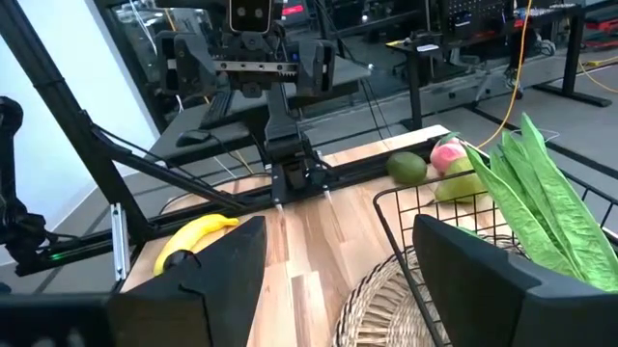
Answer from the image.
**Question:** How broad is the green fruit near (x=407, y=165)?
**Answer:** around 3.0 inches

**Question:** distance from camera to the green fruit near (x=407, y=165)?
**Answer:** around 24.2 inches

